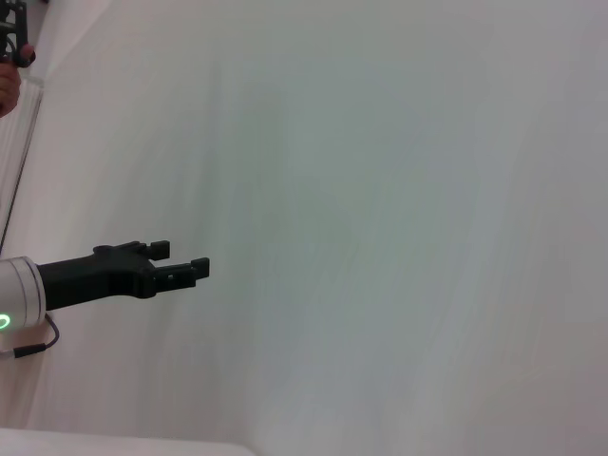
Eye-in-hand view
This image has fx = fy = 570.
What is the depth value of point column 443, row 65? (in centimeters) approximately 63.1 centimeters
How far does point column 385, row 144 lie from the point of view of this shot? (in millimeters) approximately 667 millimeters
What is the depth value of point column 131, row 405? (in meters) approximately 0.964 meters
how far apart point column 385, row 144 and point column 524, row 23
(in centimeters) approximately 18.9 centimeters
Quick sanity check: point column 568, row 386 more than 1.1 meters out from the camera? no
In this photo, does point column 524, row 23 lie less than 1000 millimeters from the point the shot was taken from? yes
